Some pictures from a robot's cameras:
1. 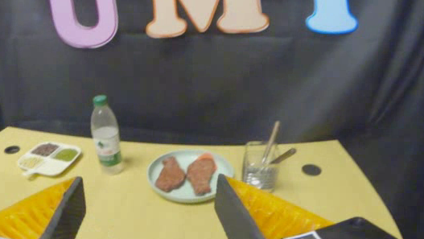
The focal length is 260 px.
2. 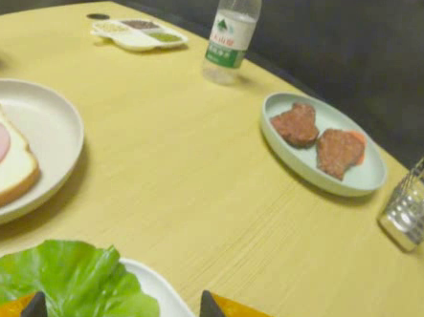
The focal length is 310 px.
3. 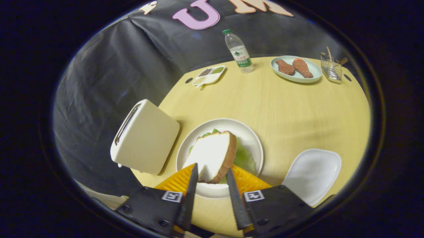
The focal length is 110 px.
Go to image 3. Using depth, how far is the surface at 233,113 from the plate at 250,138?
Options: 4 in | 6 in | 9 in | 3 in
4 in
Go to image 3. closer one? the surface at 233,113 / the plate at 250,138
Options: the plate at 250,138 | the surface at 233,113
the plate at 250,138
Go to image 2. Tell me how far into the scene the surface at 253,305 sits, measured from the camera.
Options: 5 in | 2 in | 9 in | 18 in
9 in
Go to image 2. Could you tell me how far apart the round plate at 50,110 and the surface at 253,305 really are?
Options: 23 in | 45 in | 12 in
12 in
